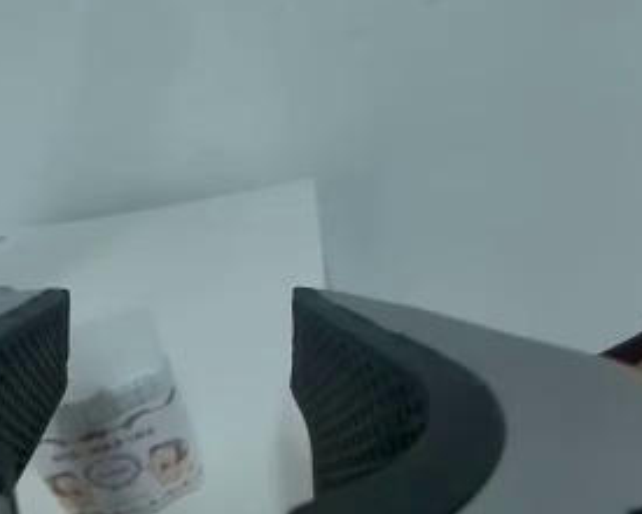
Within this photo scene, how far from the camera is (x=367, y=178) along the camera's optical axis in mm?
690

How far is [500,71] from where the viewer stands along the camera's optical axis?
620mm

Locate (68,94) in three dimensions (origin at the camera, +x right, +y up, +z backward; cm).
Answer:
(-54.0, 32.6, -57.6)

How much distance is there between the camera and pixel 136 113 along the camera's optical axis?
1.991 ft

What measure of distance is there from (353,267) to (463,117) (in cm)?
35.4

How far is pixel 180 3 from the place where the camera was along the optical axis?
0.515 meters

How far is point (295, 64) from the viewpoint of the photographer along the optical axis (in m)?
0.589

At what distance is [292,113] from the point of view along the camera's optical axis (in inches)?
24.74

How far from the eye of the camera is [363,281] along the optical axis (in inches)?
30.77

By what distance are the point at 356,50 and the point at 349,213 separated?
309mm

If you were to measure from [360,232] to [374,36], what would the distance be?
0.371m

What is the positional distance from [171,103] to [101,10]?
0.268 meters

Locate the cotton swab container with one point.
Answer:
(117, 435)

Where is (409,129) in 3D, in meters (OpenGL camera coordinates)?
(0.174, 0.222, -0.655)

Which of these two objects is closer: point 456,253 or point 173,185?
point 173,185

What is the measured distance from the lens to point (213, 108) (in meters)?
0.614

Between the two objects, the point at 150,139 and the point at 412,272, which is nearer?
the point at 150,139

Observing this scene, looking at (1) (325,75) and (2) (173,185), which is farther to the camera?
(2) (173,185)
